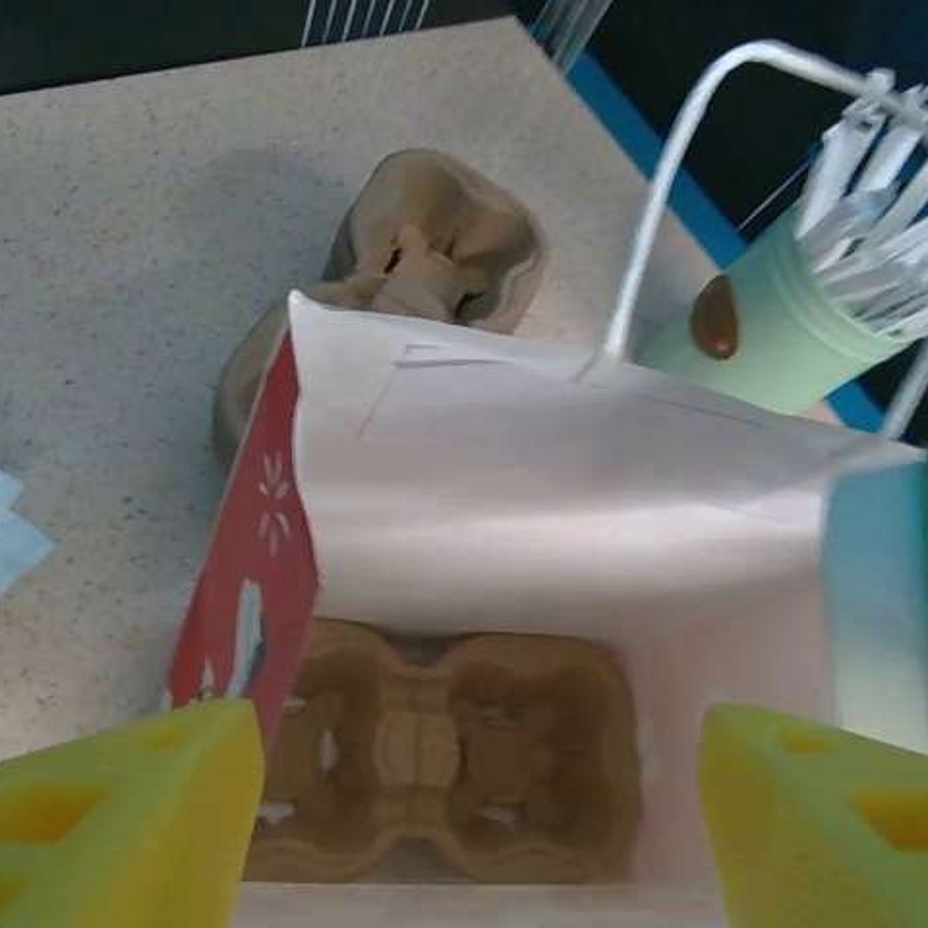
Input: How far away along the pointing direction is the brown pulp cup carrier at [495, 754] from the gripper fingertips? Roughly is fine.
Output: The brown pulp cup carrier at [495, 754] is 8 in ahead.
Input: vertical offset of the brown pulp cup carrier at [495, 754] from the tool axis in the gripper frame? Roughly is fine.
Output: The TCP, moving up or down in the gripper's frame to center on the brown pulp cup carrier at [495, 754], needs to go 9 in down.
